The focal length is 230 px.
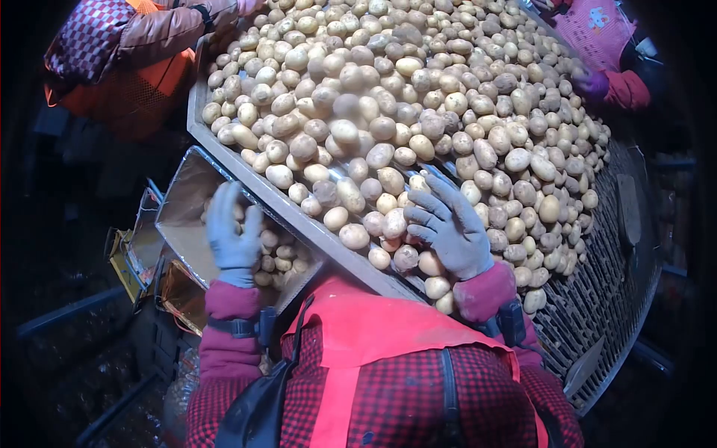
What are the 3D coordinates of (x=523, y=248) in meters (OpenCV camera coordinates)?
(0.321, 0.041, 0.344)

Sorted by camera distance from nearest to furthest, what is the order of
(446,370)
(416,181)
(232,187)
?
(446,370)
(232,187)
(416,181)

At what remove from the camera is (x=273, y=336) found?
0.443 meters

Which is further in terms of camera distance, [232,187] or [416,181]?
[416,181]

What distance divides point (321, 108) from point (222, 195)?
0.222 meters

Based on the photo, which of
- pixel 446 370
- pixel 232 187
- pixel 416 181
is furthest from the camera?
pixel 416 181

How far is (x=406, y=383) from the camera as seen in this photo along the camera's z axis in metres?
0.140

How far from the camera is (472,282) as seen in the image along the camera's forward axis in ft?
0.969

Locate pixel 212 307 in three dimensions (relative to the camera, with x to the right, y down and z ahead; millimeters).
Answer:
(-216, 124, 292)

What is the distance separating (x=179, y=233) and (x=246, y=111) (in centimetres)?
37.4

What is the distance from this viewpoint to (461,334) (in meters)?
0.189

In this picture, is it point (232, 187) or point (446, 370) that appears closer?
point (446, 370)

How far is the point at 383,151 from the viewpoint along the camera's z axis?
371 mm

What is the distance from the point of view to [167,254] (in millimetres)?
522

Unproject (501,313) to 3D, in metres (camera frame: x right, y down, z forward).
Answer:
(0.210, 0.123, 0.260)

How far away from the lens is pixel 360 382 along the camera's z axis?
0.150 m

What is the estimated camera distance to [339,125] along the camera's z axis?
34.3cm

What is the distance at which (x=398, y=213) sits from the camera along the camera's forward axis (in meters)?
0.343

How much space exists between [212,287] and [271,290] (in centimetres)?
34.8

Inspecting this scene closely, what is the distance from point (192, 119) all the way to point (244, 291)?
396mm

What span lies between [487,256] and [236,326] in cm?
38.9

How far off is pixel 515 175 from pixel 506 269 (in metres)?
0.188
